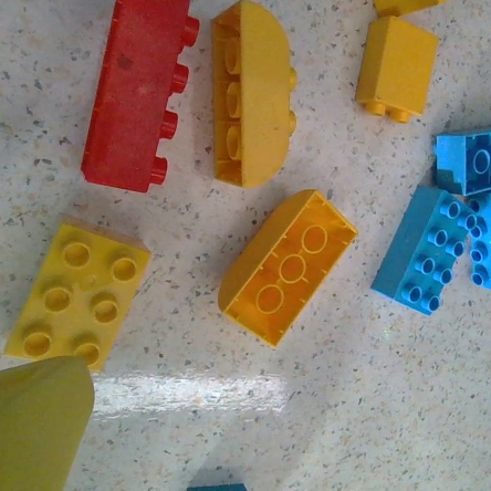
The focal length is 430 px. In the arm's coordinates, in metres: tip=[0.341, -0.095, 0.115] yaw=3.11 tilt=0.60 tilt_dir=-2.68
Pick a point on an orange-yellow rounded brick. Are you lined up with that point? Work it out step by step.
Orange-yellow rounded brick: at (286, 267)
Where the gripper would land if it went straight down: (176, 264)
Gap right in the image ≈ 0.043 m
Gap up in the image ≈ -0.004 m
Image right, in the arm's axes = (cos(yaw), sin(yaw)) = (cos(3.11), sin(3.11)) = (-1.000, 0.032)
Image up, in the arm's axes = (-sin(yaw), cos(yaw)) = (-0.032, -1.000)
Move = gap right × image right + gap up × image up = 0.043 × (-1.000, 0.032) + (-0.004) × (-0.032, -1.000) = (-0.043, 0.005) m
Target = tip + move = (0.341, -0.095) + (-0.043, 0.005) = (0.298, -0.090) m
Distance to move = √((-0.043)² + 0.005²) = 0.043 m
Lined up (within 0.02 m)? 0.043 ≥ 0.02, so no
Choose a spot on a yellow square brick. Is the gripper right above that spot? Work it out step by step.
Yellow square brick: at (76, 306)
Where the gripper would land if it went straight down: (176, 264)
Gap right in the image ≈ -0.040 m
Gap up in the image ≈ -0.004 m
Image right, in the arm's axes = (cos(yaw), sin(yaw)) = (cos(3.11), sin(3.11)) = (-1.000, 0.032)
Image up, in the arm's axes = (-sin(yaw), cos(yaw)) = (-0.032, -1.000)
Move = gap right × image right + gap up × image up = -0.040 × (-1.000, 0.032) + (-0.004) × (-0.032, -1.000) = (0.040, 0.003) m
Target = tip + move = (0.341, -0.095) + (0.040, 0.003) = (0.381, -0.092) m
Distance to move = √(0.040² + 0.003²) = 0.040 m
Lined up (within 0.02 m)? 0.040 ≥ 0.02, so no
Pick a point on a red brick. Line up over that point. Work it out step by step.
Red brick: at (139, 98)
Where the gripper would land if it went straight down: (176, 264)
Gap right in the image ≈ -0.016 m
Gap up in the image ≈ 0.065 m
Image right, in the arm's axes = (cos(yaw), sin(yaw)) = (cos(3.11), sin(3.11)) = (-1.000, 0.032)
Image up, in the arm's axes = (-sin(yaw), cos(yaw)) = (-0.032, -1.000)
Move = gap right × image right + gap up × image up = -0.016 × (-1.000, 0.032) + 0.065 × (-0.032, -1.000) = (0.014, -0.066) m
Target = tip + move = (0.341, -0.095) + (0.014, -0.066) = (0.355, -0.161) m
Distance to move = √(0.014² + (-0.066)²) = 0.067 m
Already lined up (within 0.02 m)? 0.067 ≥ 0.02, so no
